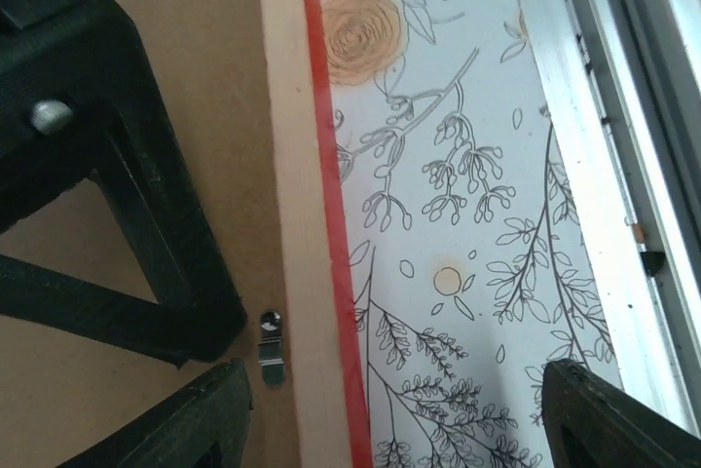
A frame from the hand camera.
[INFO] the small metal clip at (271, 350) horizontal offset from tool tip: 3.9 cm left
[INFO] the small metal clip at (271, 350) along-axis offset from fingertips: 3.3 cm
